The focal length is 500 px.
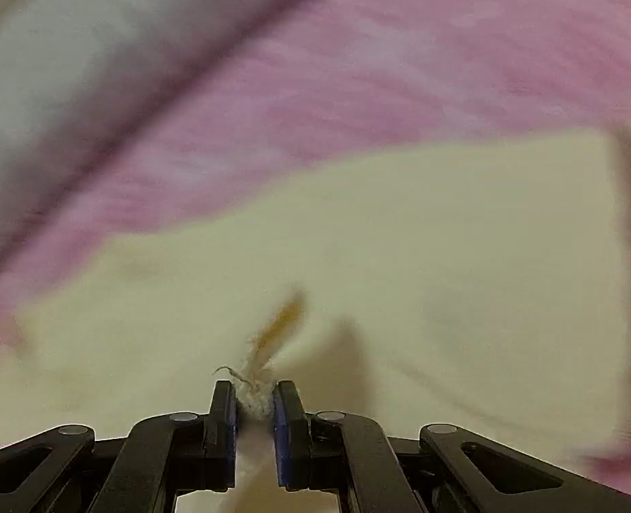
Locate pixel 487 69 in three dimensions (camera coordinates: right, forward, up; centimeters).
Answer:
(10.6, 28.3, 11.2)

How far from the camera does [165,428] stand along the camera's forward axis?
0.09m

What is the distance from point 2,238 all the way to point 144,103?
18.9cm

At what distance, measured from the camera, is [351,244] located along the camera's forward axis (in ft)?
0.87

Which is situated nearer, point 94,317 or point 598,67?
point 598,67

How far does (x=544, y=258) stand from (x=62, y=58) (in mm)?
404

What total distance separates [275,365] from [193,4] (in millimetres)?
303

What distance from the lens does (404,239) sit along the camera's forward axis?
0.831ft

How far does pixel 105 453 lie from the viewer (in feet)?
0.27

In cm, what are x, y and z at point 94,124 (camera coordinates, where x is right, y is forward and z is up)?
(-18.7, 39.9, 11.6)

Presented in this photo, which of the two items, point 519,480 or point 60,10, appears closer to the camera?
point 519,480

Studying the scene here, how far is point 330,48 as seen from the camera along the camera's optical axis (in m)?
0.36

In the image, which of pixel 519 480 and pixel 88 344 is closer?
pixel 519 480

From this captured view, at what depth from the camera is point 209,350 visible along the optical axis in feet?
0.87

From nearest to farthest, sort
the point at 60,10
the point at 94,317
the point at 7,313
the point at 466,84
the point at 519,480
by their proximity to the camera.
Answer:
1. the point at 519,480
2. the point at 466,84
3. the point at 94,317
4. the point at 7,313
5. the point at 60,10

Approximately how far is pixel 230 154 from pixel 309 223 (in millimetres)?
101

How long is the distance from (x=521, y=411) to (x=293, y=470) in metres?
0.13

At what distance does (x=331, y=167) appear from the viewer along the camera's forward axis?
0.984 feet

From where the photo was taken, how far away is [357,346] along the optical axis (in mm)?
232

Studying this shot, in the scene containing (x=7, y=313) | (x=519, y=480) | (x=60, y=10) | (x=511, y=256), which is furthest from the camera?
(x=60, y=10)

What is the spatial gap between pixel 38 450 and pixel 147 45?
0.38 m

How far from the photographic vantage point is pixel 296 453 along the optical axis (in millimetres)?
93

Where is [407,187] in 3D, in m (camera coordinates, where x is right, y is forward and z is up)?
(0.049, 0.268, 0.037)
